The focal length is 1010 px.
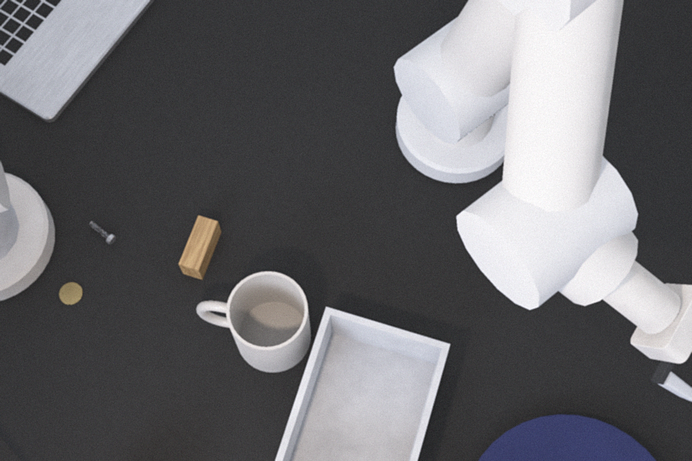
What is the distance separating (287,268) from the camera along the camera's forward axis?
110.4 centimetres

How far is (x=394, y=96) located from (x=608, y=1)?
1.541 feet

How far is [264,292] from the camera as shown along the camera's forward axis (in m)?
1.05

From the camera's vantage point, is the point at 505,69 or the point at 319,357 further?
the point at 319,357

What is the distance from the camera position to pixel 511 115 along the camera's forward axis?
0.80m

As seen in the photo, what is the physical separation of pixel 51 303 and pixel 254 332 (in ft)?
0.73

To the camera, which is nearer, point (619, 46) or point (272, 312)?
point (272, 312)

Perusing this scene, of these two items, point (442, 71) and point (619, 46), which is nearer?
point (442, 71)

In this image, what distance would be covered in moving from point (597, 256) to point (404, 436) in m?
0.31

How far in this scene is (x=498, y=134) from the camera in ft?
3.68

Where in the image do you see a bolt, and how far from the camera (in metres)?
[103,233], 1.109 metres

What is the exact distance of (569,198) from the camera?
807 mm

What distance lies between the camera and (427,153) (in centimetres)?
111.4

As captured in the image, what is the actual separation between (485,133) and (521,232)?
1.056 feet

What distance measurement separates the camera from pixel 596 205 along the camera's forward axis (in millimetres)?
820

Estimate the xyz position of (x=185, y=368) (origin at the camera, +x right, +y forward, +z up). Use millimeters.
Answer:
(-169, 1065, -146)

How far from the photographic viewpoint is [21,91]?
3.824ft

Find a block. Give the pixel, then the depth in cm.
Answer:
(200, 247), 107.7 cm

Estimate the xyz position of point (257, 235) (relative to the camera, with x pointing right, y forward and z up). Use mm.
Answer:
(-98, 1118, -5)
